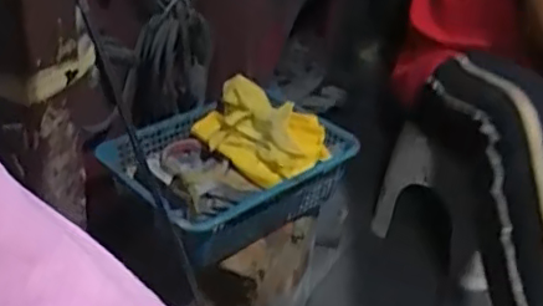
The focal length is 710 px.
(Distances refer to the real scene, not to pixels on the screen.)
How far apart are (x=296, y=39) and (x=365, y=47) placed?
190mm

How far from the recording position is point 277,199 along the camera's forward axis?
91.7 cm

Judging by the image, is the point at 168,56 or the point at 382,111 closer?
the point at 168,56

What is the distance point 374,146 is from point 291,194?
0.482m

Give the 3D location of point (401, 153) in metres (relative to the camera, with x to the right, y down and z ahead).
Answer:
(0.218, 0.001, 1.187)

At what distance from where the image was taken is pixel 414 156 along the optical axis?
46.08 inches

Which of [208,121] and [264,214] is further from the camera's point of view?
[208,121]

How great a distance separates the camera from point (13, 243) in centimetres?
22.1

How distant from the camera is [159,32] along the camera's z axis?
3.566ft

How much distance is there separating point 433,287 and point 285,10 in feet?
1.848

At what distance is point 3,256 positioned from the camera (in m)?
0.218

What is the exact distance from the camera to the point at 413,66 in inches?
45.00

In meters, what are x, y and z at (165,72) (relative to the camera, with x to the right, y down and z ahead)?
(-0.162, -0.123, 1.085)

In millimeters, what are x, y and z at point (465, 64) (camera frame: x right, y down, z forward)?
(256, -117, 936)

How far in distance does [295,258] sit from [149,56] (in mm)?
388

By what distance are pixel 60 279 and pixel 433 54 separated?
0.907 m

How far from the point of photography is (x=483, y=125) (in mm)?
736

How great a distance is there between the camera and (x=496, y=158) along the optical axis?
70.6cm

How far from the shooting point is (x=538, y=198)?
0.691m

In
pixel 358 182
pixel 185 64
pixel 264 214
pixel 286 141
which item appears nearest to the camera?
pixel 264 214

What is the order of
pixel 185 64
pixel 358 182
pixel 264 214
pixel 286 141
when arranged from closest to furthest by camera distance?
pixel 264 214, pixel 286 141, pixel 185 64, pixel 358 182

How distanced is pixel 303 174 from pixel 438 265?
0.415 m

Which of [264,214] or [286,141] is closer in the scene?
[264,214]
